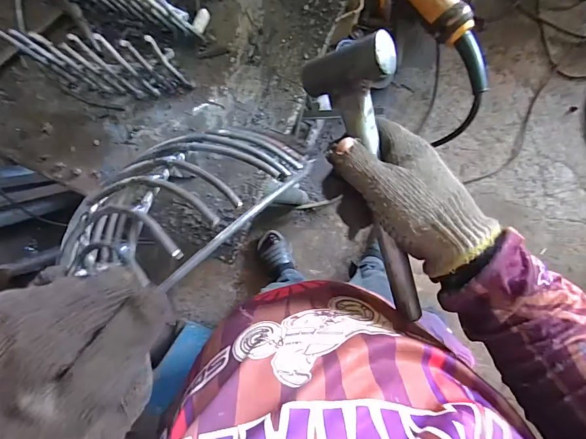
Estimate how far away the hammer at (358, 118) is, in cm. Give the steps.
Edge pixels: (382, 29), (409, 320)
Physical size across the line of sight ≈ 24.4 cm
Size in the image = √((409 - 382)² + (320 - 29)²) = 292 px
Focal length ≈ 370 px
Distance = focal length × physical size / size in the image = 370 × 24.4 / 292 = 30.9 cm
